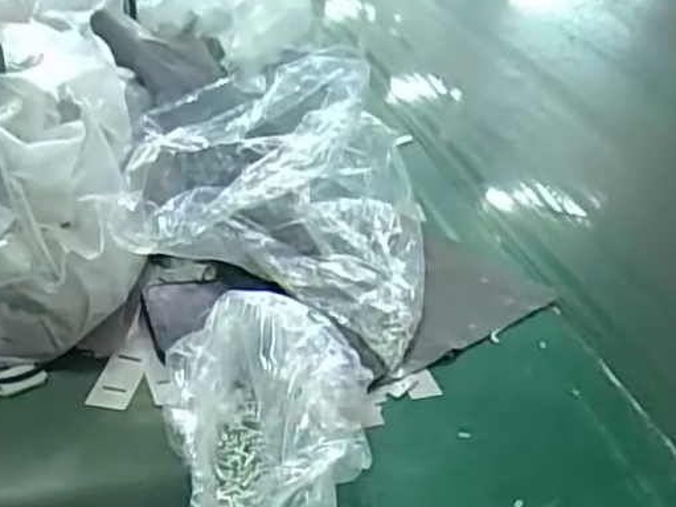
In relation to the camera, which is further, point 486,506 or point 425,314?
point 425,314

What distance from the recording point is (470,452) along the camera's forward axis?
484mm

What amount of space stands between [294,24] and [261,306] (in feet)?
1.879

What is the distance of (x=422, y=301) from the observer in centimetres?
59.3

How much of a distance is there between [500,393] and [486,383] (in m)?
0.013

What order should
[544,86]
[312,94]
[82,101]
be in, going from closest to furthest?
[82,101] < [312,94] < [544,86]

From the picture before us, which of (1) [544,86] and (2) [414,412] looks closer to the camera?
(2) [414,412]

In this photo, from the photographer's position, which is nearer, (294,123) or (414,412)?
(414,412)

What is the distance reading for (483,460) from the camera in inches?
18.86

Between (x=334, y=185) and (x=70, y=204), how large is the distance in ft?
0.780

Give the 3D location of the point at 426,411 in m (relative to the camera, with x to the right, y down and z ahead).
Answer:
(0.056, 0.101, 0.512)

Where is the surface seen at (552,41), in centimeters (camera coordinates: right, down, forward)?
(31.6, -31.3, 124.9)

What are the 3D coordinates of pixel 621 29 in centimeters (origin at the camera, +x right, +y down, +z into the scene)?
(48.3, -38.1, 145.5)

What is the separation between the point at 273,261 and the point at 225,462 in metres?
0.166

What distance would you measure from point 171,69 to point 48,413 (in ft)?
1.038

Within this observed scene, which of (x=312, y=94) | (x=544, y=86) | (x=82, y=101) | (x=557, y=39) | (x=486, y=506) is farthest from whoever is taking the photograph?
(x=557, y=39)

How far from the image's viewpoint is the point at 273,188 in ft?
1.677

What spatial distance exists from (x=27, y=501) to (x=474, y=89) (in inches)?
34.00

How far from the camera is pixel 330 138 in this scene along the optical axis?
0.567m

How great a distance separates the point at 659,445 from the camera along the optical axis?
510mm

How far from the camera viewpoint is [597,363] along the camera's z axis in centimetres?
57.9

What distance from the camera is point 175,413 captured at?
0.437 meters

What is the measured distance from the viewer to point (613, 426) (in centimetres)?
51.0
